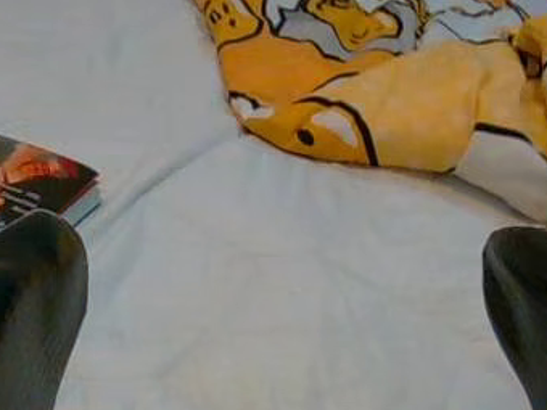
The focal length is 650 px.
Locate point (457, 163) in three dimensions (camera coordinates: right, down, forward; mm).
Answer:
(115, -26, 417)

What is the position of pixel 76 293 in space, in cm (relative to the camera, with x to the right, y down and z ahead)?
(-2.9, 1.3, 9.7)

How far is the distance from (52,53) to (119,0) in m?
0.14

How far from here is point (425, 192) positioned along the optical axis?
0.42m

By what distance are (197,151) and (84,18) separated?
23.6 centimetres

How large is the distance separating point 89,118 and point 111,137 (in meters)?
0.03

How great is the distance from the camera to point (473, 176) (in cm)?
41.4

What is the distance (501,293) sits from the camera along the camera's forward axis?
0.10 meters

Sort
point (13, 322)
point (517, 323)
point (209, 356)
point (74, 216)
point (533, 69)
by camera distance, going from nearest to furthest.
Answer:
1. point (13, 322)
2. point (517, 323)
3. point (209, 356)
4. point (74, 216)
5. point (533, 69)

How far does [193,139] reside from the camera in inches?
17.12

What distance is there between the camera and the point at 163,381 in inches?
10.87

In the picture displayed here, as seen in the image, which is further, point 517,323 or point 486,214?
point 486,214

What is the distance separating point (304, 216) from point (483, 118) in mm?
133

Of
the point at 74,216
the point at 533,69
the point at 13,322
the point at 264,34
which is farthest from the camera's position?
the point at 264,34

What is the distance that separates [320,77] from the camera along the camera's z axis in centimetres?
51.0

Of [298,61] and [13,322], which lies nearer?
[13,322]

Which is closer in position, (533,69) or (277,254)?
(277,254)

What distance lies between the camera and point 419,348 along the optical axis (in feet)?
1.05

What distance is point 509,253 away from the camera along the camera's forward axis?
0.10 meters

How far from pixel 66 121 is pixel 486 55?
30.5 centimetres

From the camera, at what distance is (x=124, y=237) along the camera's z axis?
1.127 ft

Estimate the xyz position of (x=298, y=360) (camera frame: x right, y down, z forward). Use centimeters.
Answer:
(1.1, 7.1, 29.9)

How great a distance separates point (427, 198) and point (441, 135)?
41 mm
